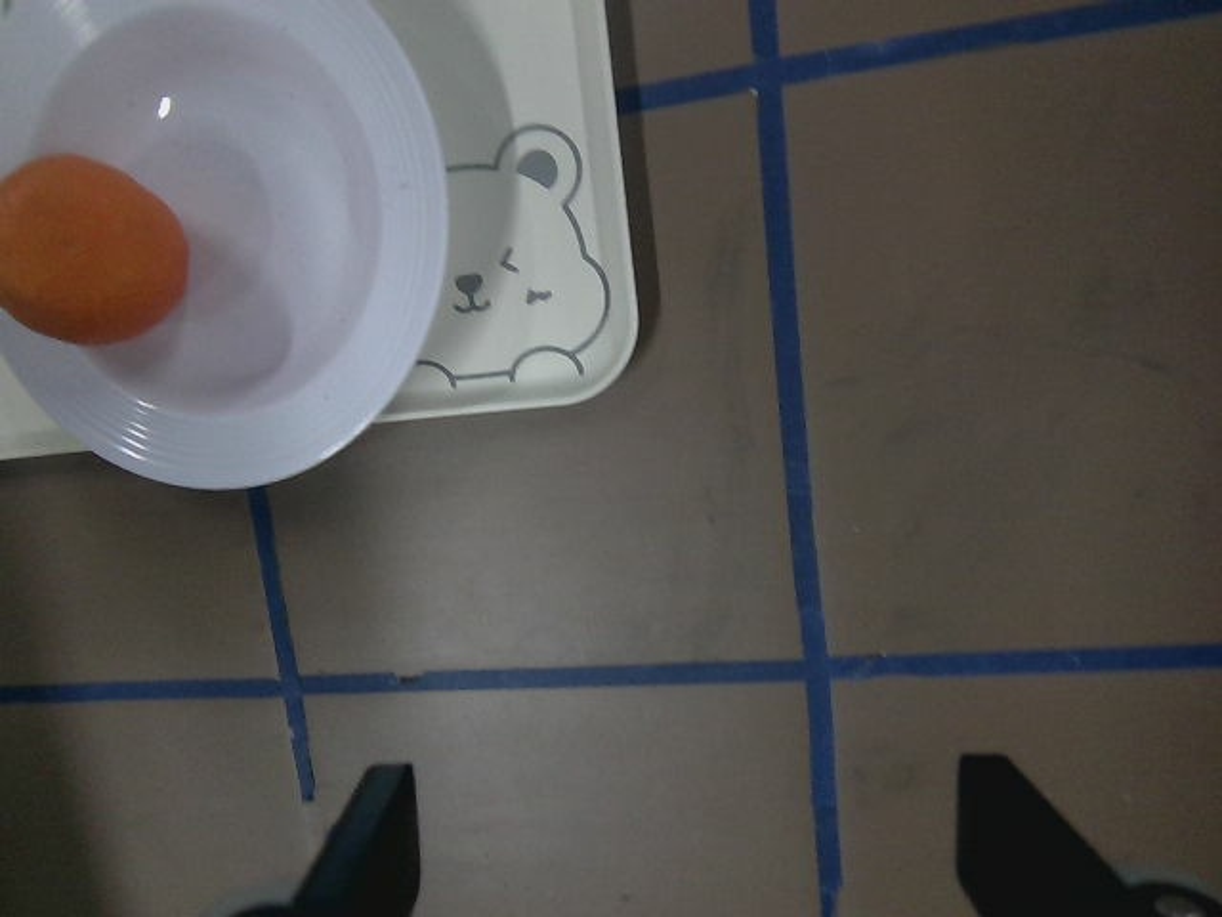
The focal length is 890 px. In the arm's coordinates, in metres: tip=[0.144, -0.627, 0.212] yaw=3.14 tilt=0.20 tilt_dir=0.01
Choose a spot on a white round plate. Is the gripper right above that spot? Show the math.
White round plate: at (273, 119)
Spot straight below the gripper: (748, 540)
Gap right in the image ≈ -0.194 m
Gap up in the image ≈ 0.178 m
Image right, in the arm's axes = (cos(yaw), sin(yaw)) = (cos(3.14), sin(3.14)) = (-1.000, 0.002)
Image up, in the arm's axes = (-sin(yaw), cos(yaw)) = (-0.002, -1.000)
Move = gap right * image right + gap up * image up = -0.194 * (-1.000, 0.002) + 0.178 * (-0.002, -1.000) = (0.194, -0.178) m
Target = tip + move = (0.144, -0.627) + (0.194, -0.178) = (0.338, -0.805) m
Length of the move = sqrt(0.194^2 + (-0.178)^2) = 0.263 m
Lined up (within 0.02 m)? 0.263 >= 0.02, so no
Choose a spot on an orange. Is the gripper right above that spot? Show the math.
Orange: at (96, 258)
Spot straight below the gripper: (748, 540)
Gap right in the image ≈ -0.229 m
Gap up in the image ≈ 0.116 m
Image right, in the arm's axes = (cos(yaw), sin(yaw)) = (cos(3.14), sin(3.14)) = (-1.000, 0.002)
Image up, in the arm's axes = (-sin(yaw), cos(yaw)) = (-0.002, -1.000)
Move = gap right * image right + gap up * image up = -0.229 * (-1.000, 0.002) + 0.116 * (-0.002, -1.000) = (0.229, -0.116) m
Target = tip + move = (0.144, -0.627) + (0.229, -0.116) = (0.373, -0.743) m
Length of the move = sqrt(0.229^2 + (-0.116)^2) = 0.257 m
Lined up (within 0.02 m)? 0.257 >= 0.02, so no
